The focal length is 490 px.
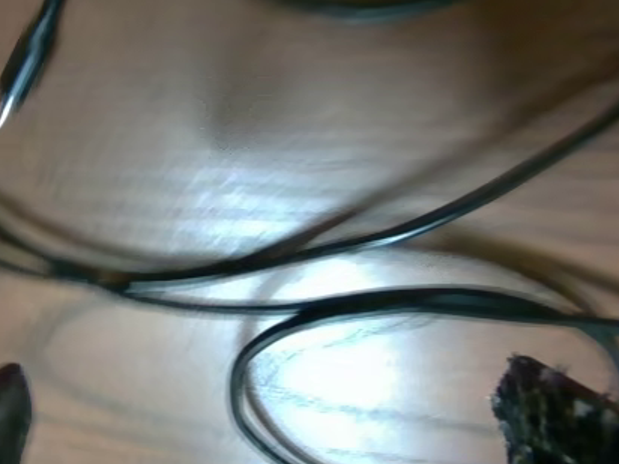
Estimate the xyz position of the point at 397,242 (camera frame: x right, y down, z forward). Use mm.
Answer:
(27, 3, 157)

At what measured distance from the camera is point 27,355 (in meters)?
0.19

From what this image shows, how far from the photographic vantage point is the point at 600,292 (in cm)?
15.8

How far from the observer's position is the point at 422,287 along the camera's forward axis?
0.16 meters

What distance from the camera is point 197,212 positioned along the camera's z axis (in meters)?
0.16

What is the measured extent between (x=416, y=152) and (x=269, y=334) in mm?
81

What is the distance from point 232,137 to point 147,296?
69 millimetres

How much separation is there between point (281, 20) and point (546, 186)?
0.289 feet

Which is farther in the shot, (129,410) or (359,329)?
(129,410)

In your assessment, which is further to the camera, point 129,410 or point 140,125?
point 129,410

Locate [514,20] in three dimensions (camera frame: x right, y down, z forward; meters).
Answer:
(0.052, -0.054, 0.130)

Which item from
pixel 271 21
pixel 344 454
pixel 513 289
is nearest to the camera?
pixel 271 21

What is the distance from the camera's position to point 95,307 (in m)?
0.18

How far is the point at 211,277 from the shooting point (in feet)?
0.55

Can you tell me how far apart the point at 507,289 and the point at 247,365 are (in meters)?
0.09

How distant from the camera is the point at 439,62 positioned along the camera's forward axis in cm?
13.5

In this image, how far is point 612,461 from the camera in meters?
0.07

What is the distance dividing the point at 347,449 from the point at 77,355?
0.12 meters

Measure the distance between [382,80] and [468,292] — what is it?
0.07 m

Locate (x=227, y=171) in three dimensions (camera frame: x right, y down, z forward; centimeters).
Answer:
(-2.6, -1.9, 15.1)

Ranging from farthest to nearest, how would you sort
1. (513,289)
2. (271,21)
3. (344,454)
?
(344,454) → (513,289) → (271,21)

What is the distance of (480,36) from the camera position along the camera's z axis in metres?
0.13
